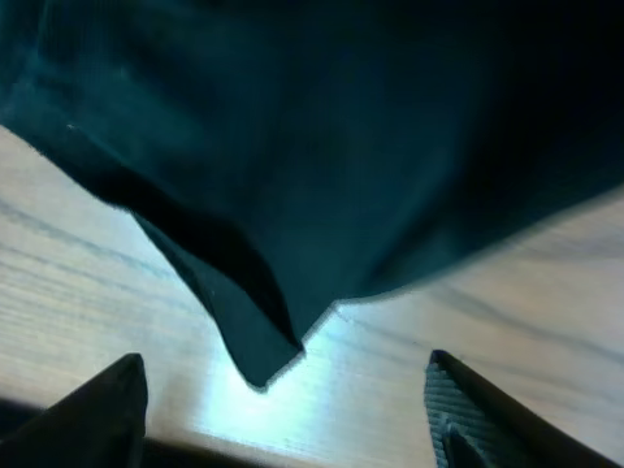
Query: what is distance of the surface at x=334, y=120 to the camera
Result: 0.112 m
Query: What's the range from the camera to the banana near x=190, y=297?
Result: not in the image
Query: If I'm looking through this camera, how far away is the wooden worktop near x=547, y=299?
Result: 0.149 m
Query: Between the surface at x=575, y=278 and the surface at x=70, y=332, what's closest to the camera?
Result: the surface at x=575, y=278
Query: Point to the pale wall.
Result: can't see any pale wall
